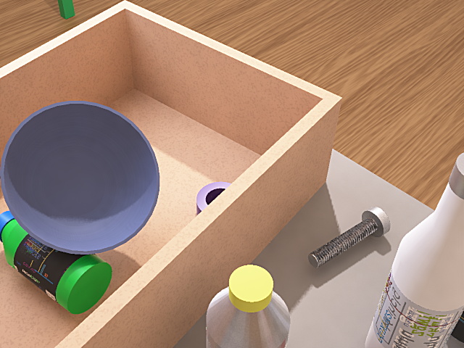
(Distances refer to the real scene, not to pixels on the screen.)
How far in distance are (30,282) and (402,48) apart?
1.985m

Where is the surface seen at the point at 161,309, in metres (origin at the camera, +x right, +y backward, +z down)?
(-0.056, -0.479, 0.108)

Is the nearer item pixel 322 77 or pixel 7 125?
pixel 7 125

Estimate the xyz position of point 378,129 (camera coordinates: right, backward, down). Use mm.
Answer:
(471, -1942, -144)

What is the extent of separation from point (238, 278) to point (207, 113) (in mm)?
347

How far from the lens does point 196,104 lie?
0.730 m

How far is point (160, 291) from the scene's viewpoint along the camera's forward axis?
0.462 meters

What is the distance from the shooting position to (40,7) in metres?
2.422

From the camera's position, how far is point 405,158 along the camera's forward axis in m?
1.849

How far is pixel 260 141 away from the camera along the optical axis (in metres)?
0.695

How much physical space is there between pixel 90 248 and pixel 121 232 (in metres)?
0.035

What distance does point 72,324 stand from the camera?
54.5 cm

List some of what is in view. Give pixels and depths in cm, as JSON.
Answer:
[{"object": "bowl", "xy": [80, 177], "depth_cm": 58.3}, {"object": "bolt", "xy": [351, 236], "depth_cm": 60.3}]

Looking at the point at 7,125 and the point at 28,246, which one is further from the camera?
the point at 7,125

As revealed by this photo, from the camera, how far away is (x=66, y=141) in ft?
1.902

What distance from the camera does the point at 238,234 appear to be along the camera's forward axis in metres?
0.539

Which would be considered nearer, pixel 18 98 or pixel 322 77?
pixel 18 98

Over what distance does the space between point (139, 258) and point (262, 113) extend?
207 millimetres
